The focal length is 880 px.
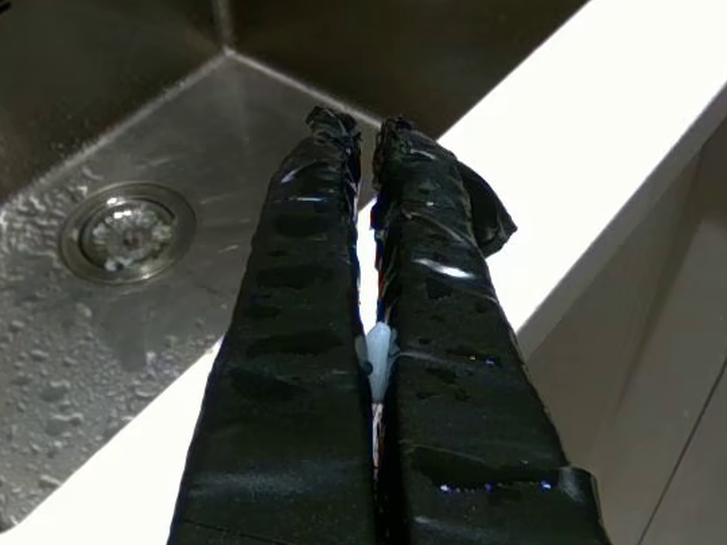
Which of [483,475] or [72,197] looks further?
[72,197]

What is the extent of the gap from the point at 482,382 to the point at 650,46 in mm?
472

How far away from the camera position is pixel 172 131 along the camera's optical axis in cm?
79.8

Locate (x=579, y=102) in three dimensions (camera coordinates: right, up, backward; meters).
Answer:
(0.116, 0.093, -0.485)

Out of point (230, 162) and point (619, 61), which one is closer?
point (619, 61)

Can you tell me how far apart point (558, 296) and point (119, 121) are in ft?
1.701

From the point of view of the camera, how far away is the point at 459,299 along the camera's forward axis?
102 millimetres

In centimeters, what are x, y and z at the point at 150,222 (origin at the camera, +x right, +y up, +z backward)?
(-18.3, 4.3, -73.2)

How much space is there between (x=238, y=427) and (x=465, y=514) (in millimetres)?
22

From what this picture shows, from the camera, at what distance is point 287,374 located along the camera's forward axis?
89 millimetres

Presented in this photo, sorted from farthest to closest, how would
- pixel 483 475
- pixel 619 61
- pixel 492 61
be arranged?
1. pixel 492 61
2. pixel 619 61
3. pixel 483 475

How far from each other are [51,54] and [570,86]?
43.6 centimetres

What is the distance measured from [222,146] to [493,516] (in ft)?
2.401

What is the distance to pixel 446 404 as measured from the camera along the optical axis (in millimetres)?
88

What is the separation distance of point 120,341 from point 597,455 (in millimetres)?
526

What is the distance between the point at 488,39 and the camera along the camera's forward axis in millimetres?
672

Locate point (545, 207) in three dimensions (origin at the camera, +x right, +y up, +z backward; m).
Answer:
(0.087, 0.032, -0.435)

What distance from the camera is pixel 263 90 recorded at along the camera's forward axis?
2.703 feet

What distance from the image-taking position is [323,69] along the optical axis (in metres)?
0.806

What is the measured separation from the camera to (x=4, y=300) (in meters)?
0.691

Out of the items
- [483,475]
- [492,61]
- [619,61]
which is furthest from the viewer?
[492,61]

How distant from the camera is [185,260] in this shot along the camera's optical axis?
70.8 cm
